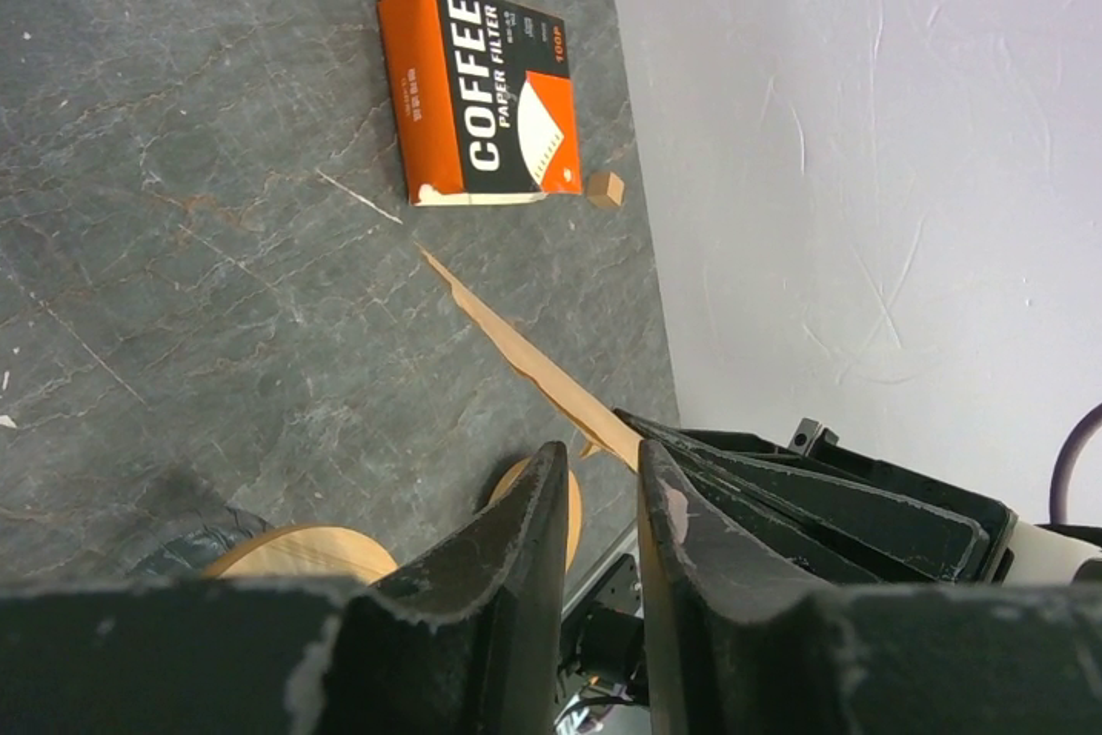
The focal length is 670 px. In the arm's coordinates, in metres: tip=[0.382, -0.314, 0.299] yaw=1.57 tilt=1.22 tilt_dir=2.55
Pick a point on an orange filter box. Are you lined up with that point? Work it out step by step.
Orange filter box: at (477, 51)
Where the gripper would land, going straight down: (86, 416)
Gap right in the picture ≈ 0.189 m
Gap up in the picture ≈ 0.227 m
Picture right, in the arm's axes = (cos(yaw), sin(yaw)) = (cos(1.57), sin(1.57)) = (0.001, 1.000)
Picture up, in the arm's axes = (-sin(yaw), cos(yaw)) = (-1.000, 0.001)
Move = gap right × picture right + gap up × picture up = 0.189 × (0.001, 1.000) + 0.227 × (-1.000, 0.001) = (-0.227, 0.189) m
Target = tip + move = (0.382, -0.314) + (-0.227, 0.189) = (0.155, -0.125) m
Distance to move = √((-0.227)² + 0.189²) = 0.295 m
Lined up (within 0.02 m)? 0.295 ≥ 0.02, so no
